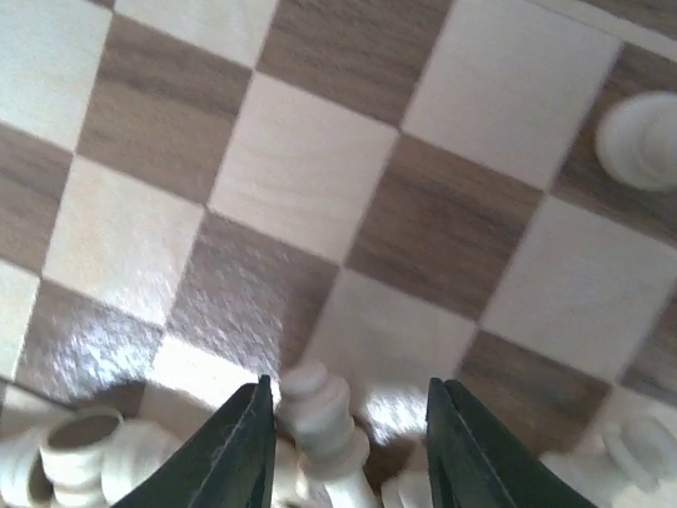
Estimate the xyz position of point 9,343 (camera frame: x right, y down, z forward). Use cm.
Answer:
(-7.7, 2.1, 11.4)

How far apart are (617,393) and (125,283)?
0.107 m

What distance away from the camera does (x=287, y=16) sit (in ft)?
0.298

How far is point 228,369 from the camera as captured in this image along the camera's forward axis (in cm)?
10.9

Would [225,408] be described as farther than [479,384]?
No

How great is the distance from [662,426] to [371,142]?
83 millimetres

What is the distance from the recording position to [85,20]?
9.5 centimetres

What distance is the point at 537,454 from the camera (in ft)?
0.350

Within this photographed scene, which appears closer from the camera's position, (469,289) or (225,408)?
(225,408)

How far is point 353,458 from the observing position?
10.2cm

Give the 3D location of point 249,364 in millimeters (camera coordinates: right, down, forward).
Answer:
(-20, 24, 109)

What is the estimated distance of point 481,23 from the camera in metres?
0.088

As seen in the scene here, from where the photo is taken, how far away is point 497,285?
0.099 meters

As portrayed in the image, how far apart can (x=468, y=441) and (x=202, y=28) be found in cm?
8.6

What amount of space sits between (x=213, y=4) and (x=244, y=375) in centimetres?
7.7

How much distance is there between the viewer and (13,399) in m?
0.118

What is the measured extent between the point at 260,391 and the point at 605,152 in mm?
75

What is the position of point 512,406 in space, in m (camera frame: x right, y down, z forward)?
(0.037, 0.032, 0.105)

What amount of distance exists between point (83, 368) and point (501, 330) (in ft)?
0.308

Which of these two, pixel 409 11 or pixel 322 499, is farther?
pixel 322 499

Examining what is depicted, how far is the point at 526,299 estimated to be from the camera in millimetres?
99
